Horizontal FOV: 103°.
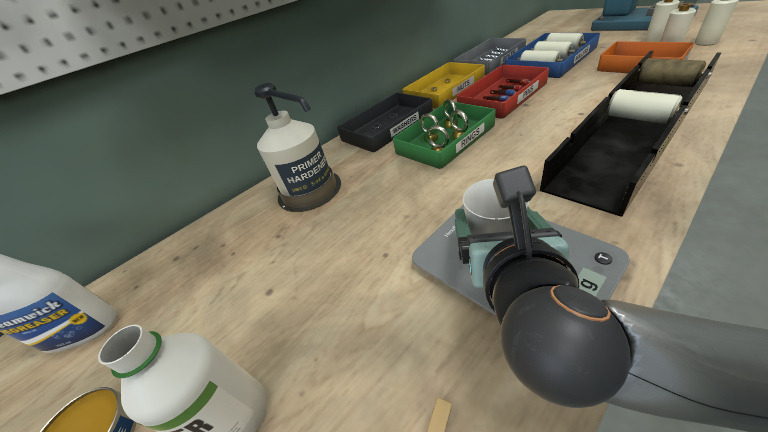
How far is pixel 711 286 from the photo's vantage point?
121.6 cm

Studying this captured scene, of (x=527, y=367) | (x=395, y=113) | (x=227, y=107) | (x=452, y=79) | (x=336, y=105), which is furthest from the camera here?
(x=452, y=79)

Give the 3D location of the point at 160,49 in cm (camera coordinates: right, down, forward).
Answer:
(-36.9, -27.5, 50.6)

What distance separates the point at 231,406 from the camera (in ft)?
0.923

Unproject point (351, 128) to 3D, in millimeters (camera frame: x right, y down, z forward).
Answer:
(-83, -225, 787)

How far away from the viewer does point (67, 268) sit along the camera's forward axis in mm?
527

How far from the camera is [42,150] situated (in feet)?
1.497

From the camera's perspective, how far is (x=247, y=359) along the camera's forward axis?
1.252 ft

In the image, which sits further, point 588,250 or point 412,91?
point 412,91

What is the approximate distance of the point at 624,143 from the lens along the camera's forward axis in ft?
1.786

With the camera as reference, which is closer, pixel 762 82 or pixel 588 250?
pixel 588 250

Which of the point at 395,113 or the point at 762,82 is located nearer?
the point at 395,113

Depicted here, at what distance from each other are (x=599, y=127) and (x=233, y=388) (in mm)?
721

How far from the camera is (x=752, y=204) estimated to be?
4.786ft

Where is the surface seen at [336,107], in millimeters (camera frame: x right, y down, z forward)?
(-121, -276, 779)

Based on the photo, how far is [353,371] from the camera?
0.345 m

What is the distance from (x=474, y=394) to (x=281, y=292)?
0.948 ft

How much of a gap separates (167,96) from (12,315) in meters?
0.377

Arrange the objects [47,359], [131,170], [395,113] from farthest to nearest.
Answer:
[395,113] → [131,170] → [47,359]

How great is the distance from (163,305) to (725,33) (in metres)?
1.435

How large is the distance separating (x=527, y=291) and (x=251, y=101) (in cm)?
63.4

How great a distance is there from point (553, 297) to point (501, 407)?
0.180 meters

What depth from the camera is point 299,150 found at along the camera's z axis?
52.9 cm
